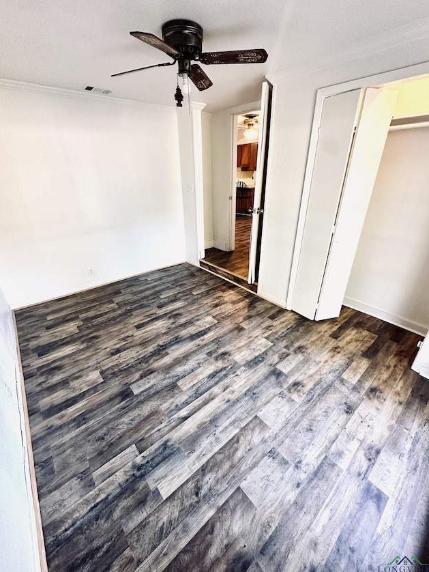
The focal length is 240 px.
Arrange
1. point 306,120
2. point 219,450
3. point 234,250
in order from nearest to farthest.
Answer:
point 219,450 → point 306,120 → point 234,250

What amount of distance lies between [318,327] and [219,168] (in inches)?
125

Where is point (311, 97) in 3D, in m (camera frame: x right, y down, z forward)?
(0.85, -1.65, 2.07)

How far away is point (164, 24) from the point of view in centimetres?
150

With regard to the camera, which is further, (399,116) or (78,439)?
(399,116)

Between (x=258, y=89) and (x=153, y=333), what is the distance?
9.95 ft

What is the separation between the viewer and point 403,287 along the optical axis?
2533 millimetres

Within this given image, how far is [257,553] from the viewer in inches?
42.8

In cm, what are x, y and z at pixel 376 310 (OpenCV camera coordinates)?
(190, 28, 277)

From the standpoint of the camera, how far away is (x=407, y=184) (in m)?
2.31

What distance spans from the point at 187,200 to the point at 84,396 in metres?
3.12

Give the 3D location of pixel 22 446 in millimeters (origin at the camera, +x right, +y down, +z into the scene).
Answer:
(-1097, 911, 1347)

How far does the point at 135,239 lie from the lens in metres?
3.73

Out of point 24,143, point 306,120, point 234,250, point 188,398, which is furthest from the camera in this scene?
point 234,250

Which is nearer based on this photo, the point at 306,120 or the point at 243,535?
the point at 243,535

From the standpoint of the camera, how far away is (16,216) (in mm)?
2730

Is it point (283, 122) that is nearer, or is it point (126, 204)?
point (283, 122)

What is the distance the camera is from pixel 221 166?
4.13m

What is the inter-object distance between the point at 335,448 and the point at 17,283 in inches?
144

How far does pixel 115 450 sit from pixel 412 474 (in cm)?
177

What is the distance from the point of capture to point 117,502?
1259 millimetres

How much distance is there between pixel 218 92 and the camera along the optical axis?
2807mm

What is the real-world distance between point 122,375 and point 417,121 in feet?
11.2
